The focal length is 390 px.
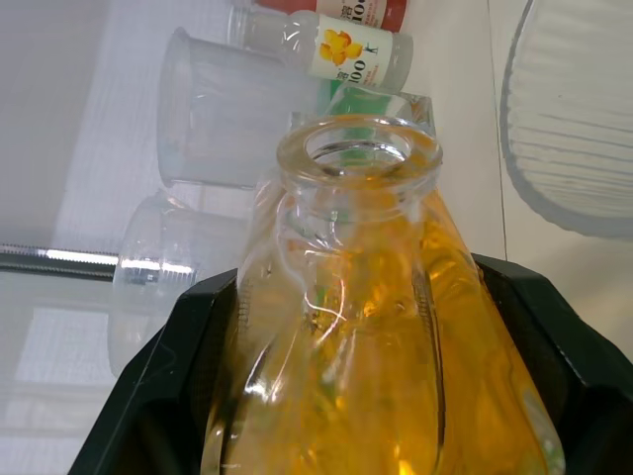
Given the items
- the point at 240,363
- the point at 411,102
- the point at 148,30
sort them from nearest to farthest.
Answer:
1. the point at 240,363
2. the point at 411,102
3. the point at 148,30

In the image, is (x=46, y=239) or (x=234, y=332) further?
(x=46, y=239)

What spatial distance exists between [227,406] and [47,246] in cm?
59.8

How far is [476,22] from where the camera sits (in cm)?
29.3

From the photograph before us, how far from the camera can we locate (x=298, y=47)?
0.41 metres

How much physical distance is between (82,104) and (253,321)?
0.63 metres

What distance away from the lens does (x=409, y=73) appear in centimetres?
41.3

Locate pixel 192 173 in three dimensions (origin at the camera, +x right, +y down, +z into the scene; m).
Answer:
(-0.127, -0.064, 0.402)

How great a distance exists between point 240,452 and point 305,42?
41.9cm

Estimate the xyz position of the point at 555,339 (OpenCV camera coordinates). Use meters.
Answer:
(0.039, 0.017, 0.062)

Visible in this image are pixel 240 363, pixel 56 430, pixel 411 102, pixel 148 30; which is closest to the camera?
pixel 240 363

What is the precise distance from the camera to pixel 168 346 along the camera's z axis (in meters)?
0.06

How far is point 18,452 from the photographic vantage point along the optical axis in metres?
0.47

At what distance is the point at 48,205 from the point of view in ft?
1.80

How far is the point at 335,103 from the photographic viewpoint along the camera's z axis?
1.138ft

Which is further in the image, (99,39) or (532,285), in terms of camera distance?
(99,39)

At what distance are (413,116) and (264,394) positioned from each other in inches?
12.48

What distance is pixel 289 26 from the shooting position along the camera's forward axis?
40.9 centimetres

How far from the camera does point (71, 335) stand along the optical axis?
0.51 metres

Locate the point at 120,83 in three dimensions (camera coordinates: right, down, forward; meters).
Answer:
(-0.294, -0.229, 0.582)

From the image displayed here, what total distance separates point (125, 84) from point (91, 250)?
0.835 ft

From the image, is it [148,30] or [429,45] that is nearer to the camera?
[429,45]

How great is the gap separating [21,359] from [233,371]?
0.57 metres
